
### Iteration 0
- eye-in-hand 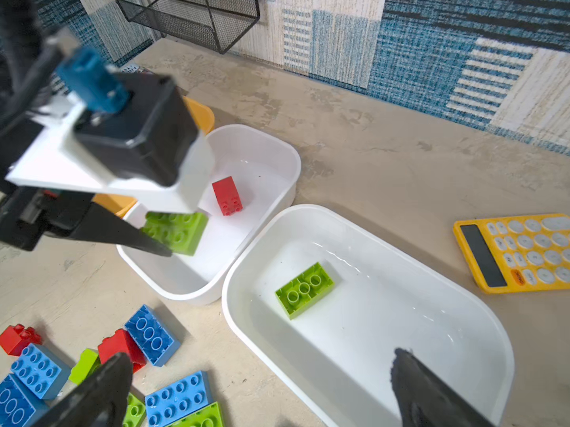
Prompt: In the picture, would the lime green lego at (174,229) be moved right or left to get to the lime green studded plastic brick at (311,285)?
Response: right

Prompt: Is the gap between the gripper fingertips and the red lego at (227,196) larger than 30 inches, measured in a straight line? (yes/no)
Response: no

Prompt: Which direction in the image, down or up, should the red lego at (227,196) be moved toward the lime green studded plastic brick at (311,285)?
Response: down


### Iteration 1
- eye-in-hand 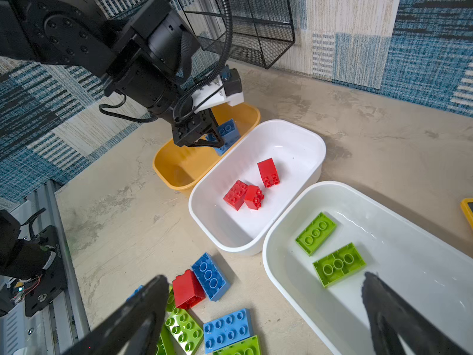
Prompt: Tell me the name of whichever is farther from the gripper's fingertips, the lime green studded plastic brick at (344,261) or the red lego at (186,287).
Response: the red lego


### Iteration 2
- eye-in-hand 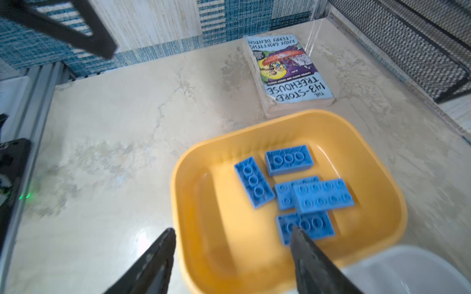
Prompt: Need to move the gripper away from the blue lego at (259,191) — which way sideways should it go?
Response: left

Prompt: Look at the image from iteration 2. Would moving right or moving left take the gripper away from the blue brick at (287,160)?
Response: left

